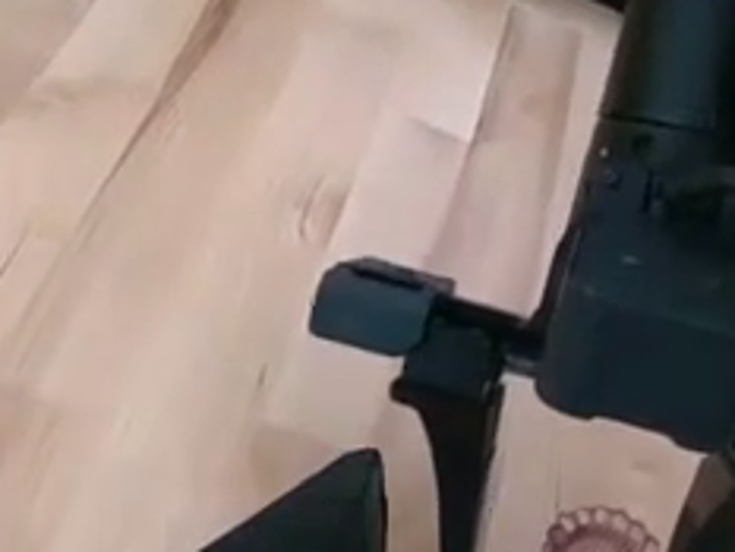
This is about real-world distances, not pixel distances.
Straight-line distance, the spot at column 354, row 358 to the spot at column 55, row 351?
Roughly 4.3 inches.
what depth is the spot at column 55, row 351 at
Looks like 15.0 inches.
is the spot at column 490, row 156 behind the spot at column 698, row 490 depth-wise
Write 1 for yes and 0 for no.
1
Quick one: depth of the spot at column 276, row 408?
That's 15.3 inches.
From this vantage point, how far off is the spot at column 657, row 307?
That's 9.1 inches.
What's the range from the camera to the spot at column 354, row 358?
I'd say 16.2 inches.
